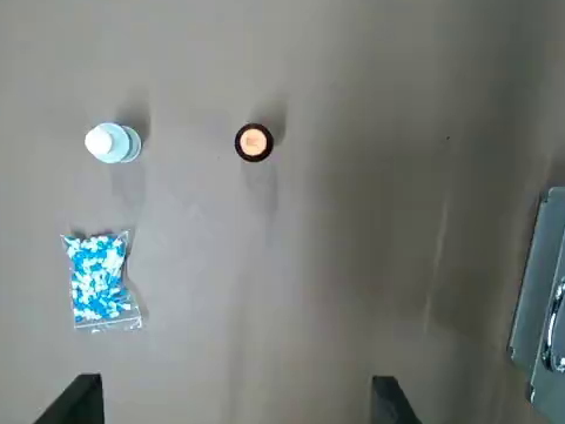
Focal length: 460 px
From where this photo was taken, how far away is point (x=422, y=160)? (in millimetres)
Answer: 609
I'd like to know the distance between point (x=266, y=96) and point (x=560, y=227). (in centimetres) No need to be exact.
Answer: 39
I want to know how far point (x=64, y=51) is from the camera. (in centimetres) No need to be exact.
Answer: 57
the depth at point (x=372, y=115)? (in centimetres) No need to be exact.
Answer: 60
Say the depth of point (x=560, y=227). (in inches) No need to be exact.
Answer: 21
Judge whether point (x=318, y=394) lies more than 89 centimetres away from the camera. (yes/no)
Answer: no
